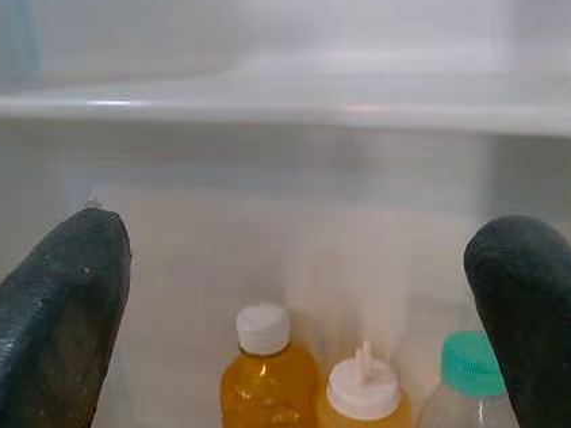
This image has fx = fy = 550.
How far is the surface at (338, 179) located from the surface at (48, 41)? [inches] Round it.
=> About 7 inches.
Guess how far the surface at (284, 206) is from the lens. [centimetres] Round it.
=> About 29 centimetres.
